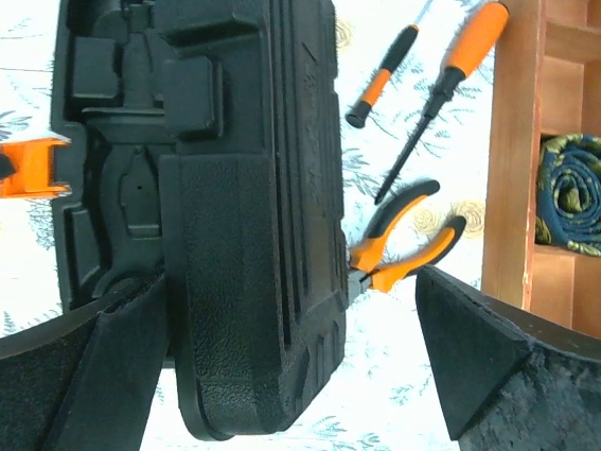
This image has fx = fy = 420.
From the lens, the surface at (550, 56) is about 14.0 inches away.
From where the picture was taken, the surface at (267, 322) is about 4.9 inches away.
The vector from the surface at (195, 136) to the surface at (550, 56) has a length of 14.2 inches.
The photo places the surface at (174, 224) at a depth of 5.1 inches.
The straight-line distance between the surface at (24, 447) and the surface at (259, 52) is 4.3 inches.
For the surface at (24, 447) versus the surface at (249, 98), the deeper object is the surface at (249, 98).
